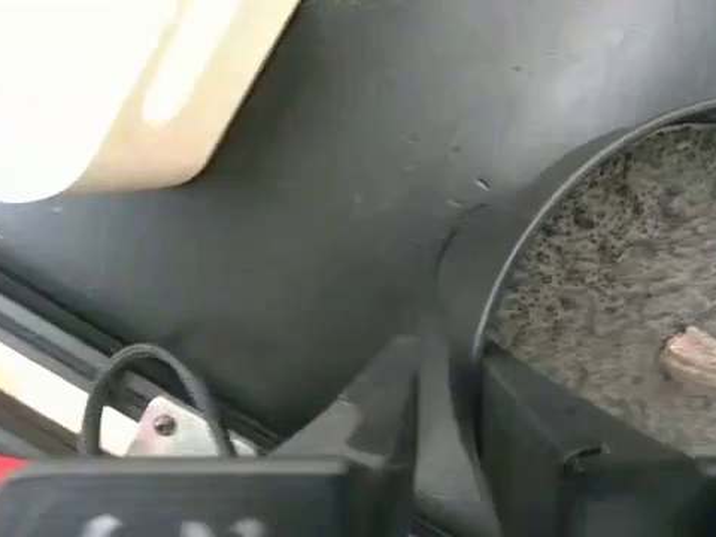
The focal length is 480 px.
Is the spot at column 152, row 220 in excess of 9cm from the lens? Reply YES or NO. YES
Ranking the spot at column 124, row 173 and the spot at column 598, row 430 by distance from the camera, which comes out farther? Between the spot at column 124, row 173 and the spot at column 598, row 430, the more distant from the lens is the spot at column 124, row 173.
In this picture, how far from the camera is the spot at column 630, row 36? From the viewpoint of this photo, the spot at column 630, row 36 is 17cm away.
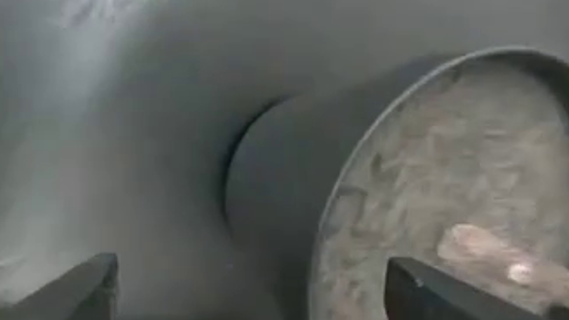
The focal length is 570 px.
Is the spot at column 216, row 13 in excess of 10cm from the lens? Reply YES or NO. YES
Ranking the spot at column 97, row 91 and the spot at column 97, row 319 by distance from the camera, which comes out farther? Between the spot at column 97, row 91 and the spot at column 97, row 319, the more distant from the lens is the spot at column 97, row 91.
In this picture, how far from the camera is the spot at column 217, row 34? From the viewpoint of this photo, the spot at column 217, row 34 is 21cm away.
